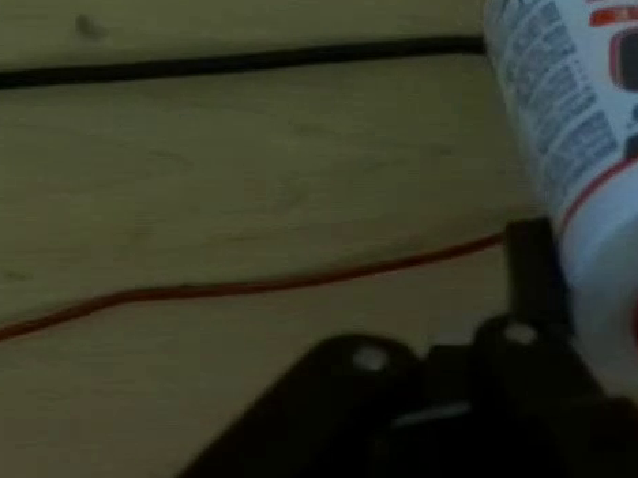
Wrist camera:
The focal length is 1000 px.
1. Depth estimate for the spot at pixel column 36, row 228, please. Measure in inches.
I'd estimate 11.9in.
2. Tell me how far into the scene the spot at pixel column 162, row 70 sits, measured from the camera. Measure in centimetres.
I'd say 26.8cm.
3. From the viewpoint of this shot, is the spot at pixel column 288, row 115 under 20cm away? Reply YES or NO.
NO
